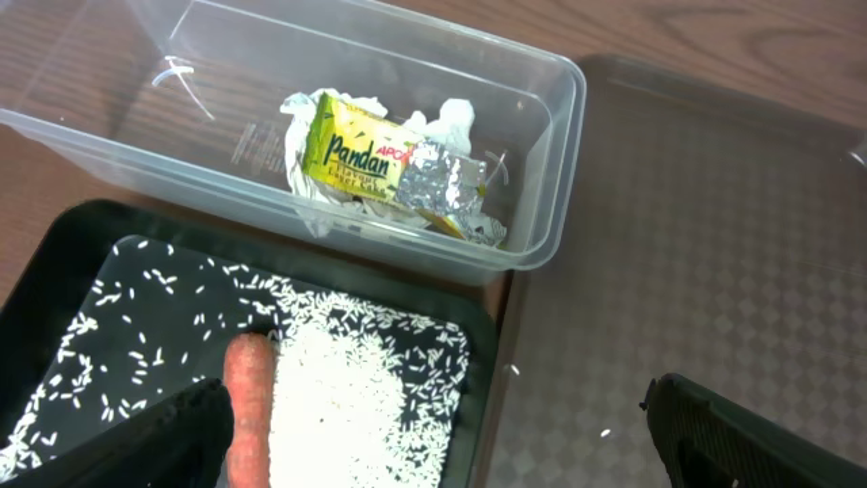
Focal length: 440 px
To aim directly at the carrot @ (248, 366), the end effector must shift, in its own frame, down.
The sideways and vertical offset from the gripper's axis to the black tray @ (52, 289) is 22.8 centimeters to the left and 6.5 centimeters down.
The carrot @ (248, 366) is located 19.3 centimeters from the end effector's fingertips.
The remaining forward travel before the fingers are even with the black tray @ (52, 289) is 14.9 centimeters.
